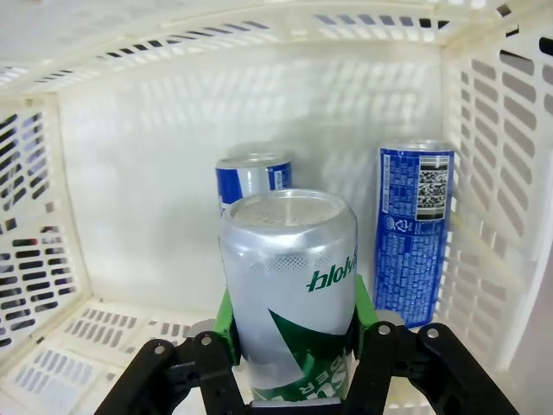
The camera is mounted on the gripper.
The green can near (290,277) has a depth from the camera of 10 centimetres.
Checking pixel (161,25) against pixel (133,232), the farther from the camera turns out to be pixel (133,232).
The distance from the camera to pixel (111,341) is 25 centimetres.
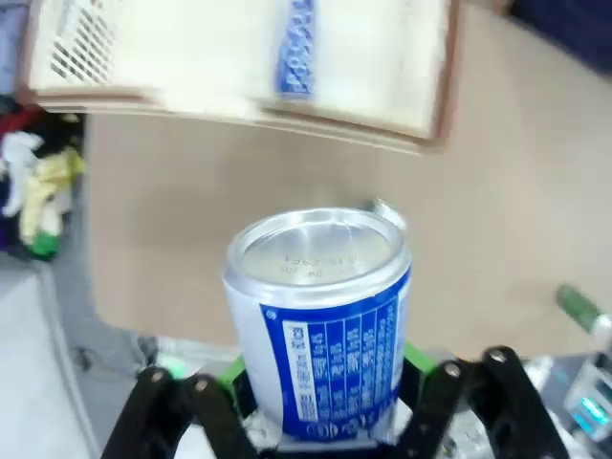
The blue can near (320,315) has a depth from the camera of 8 centimetres.
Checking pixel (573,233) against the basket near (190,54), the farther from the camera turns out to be pixel (573,233).
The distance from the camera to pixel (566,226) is 52 centimetres.
